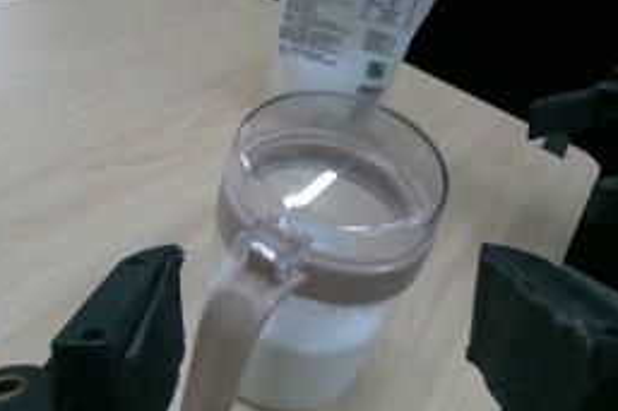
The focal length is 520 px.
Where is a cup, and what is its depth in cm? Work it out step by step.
Location: (321, 157)
Endpoints: (284, 410), (354, 96)
Size in pixels = sqrt((354 - 284)^2 + (410 - 96)^2) = 322 px
Real size: about 13.4 cm
Distance from the camera = focal length * real size / size in pixels = 520 * 13.4 / 322 = 21.6 cm
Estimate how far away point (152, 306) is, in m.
0.083
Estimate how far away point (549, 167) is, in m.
0.442
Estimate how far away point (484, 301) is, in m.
0.095
